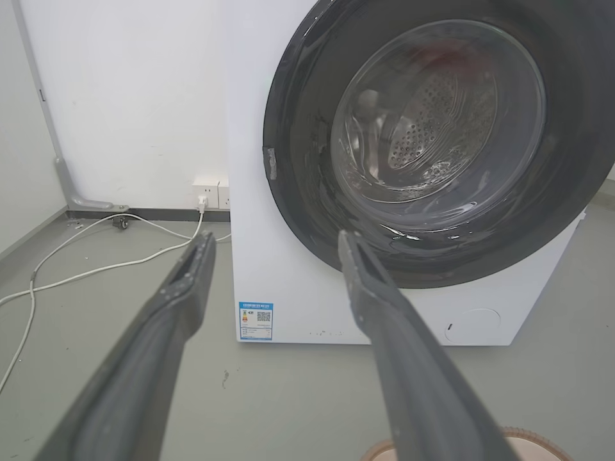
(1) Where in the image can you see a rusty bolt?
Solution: I don't see any rusty bolt in this image.
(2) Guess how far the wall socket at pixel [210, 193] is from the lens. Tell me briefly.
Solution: 118.3 cm.
